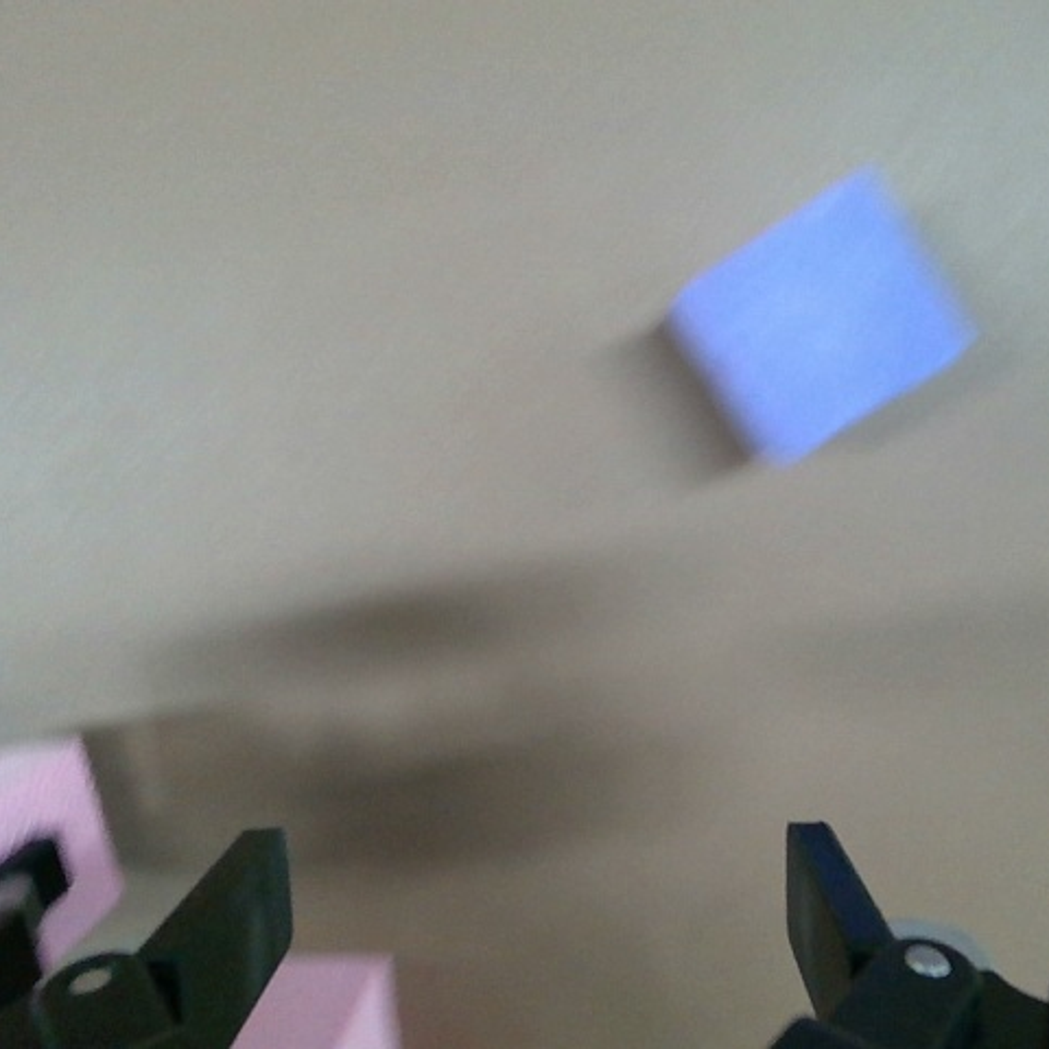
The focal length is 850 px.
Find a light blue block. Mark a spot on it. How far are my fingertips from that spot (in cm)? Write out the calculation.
Where the fingertips would meet: at (541, 835), depth ≈ 16.4 cm
Light blue block: at (827, 315), depth ≈ 22.9 cm
Forward = object depth − fingertip depth = 22.9 − 16.4 = 6.5 cm
Right of the fingertips ≈ 7.3 cm
Down from the fingertips ≈ -11.7 cm
Distance = √(forward² + right² + down²) = √(6.5² + 7.3² + (-11.7)²) = 15.2 cm
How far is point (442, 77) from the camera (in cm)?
28.1
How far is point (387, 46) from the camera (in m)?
0.281
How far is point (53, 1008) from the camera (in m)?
0.097
